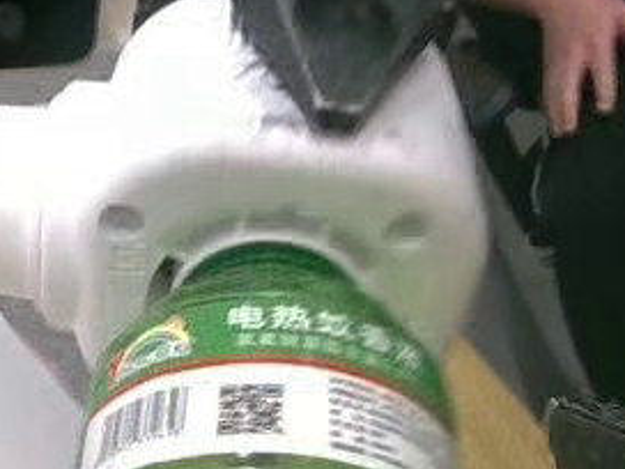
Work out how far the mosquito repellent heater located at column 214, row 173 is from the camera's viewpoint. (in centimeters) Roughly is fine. 11 centimeters
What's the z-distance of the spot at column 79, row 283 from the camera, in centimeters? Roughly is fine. 11 centimeters
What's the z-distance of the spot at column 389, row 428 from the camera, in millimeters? 85 millimeters
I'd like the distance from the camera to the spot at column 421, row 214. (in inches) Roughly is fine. 4 inches
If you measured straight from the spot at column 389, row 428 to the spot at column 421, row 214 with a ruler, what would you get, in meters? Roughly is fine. 0.03 meters
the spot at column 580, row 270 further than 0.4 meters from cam Yep
